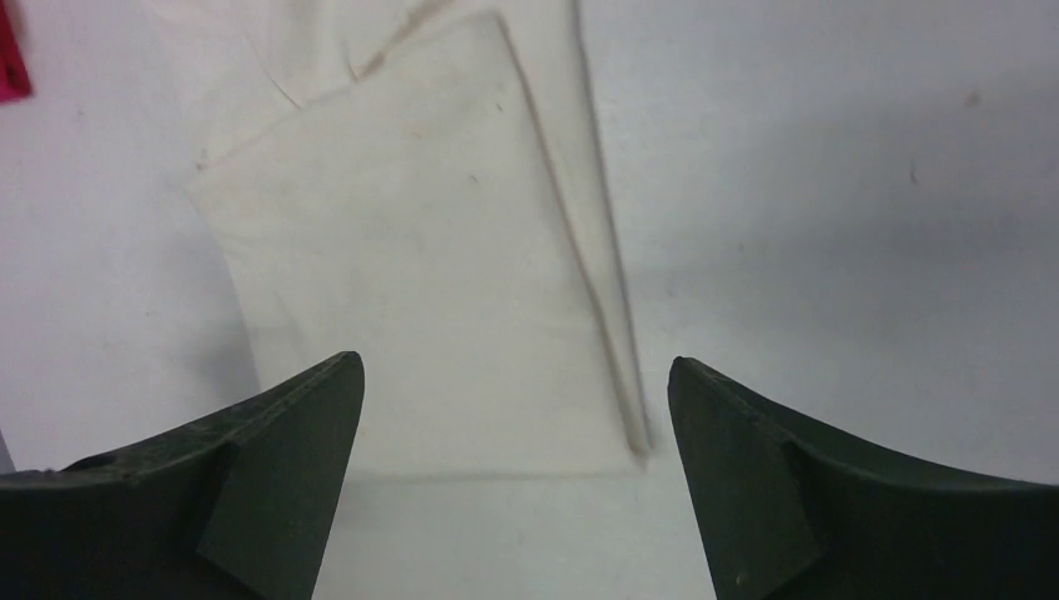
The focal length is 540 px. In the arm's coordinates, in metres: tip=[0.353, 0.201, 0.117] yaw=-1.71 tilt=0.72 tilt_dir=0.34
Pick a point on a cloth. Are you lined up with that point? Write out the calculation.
Cloth: at (380, 211)
Going straight down, the gripper lands at: (611, 281)
Error right in the picture ≈ -0.125 m
Error up in the picture ≈ 0.029 m
Picture right, in the arm's axes = (cos(yaw), sin(yaw)) = (cos(-1.71), sin(-1.71)) = (-0.139, -0.990)
Picture up, in the arm's axes = (-sin(yaw), cos(yaw)) = (0.990, -0.139)
Move = error right × picture right + error up × picture up = -0.125 × (-0.139, -0.990) + 0.029 × (0.990, -0.139) = (0.046, 0.120) m
Goal = tip + move = (0.353, 0.201) + (0.046, 0.120) = (0.399, 0.321) m
Distance to move = √(0.046² + 0.120²) = 0.129 m
Lined up (within 0.02 m)? 0.129 ≥ 0.02, so no
